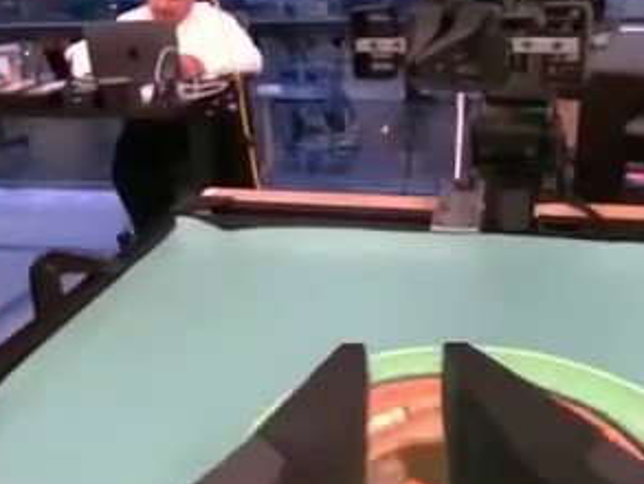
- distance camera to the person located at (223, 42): 2.50 metres.
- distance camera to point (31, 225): 3.39 metres.
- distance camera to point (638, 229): 0.73 metres.
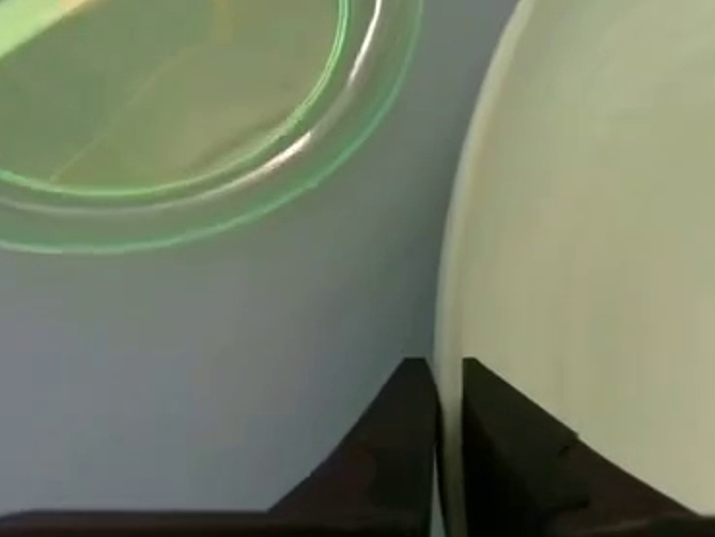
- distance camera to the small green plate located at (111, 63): 0.16 metres.
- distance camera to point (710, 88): 0.14 metres.
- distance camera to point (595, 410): 0.13 metres.
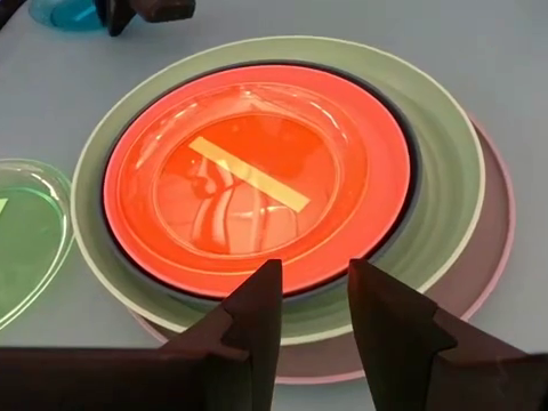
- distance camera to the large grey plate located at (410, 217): 0.20 metres.
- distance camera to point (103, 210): 0.22 metres.
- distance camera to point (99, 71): 0.38 metres.
